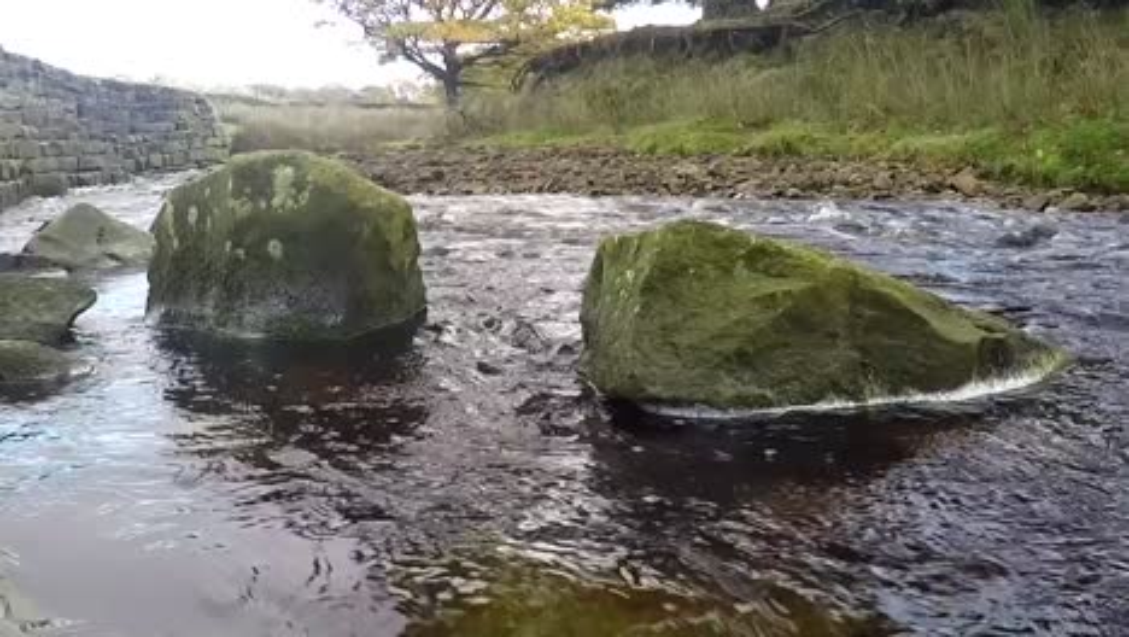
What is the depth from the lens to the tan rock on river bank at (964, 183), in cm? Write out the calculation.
Edges: (956, 172), (977, 194)
Physical size across the view ≈ 29.7 cm
Size in the image = √((977 − 956)² + (194 − 172)²) = 30 px
Focal length ≈ 1090 px
Depth = focal length × physical size ÷ size in the image = 1090 × 29.7 ÷ 30 = 1079.1 cm
